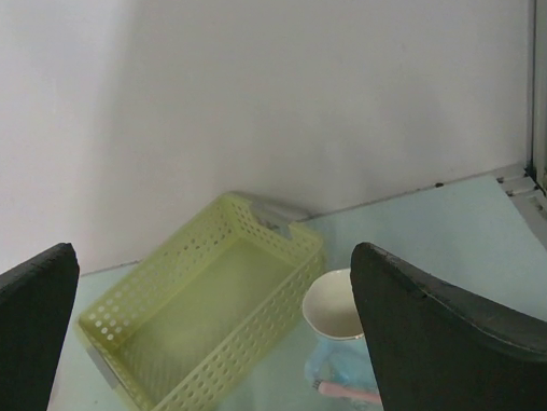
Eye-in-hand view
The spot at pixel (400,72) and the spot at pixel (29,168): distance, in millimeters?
548 millimeters
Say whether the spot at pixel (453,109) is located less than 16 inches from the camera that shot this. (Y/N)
N
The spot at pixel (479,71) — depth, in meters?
0.618 meters
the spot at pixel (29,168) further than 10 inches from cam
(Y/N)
Y
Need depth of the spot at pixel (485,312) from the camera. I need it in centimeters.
9.5 centimeters
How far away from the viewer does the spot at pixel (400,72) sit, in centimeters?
61.2 centimeters
